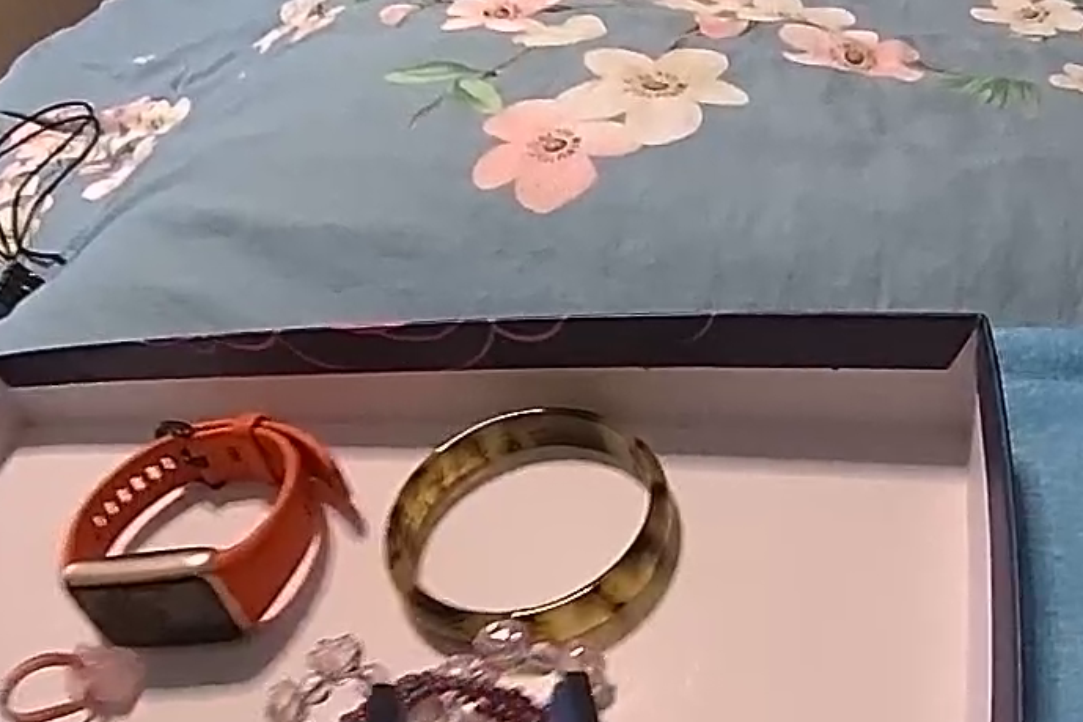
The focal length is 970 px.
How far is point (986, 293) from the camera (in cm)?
31.8
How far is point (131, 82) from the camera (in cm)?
94.7
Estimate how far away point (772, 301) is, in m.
0.354
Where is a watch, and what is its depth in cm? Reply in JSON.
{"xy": [217, 590], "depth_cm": 20.0}
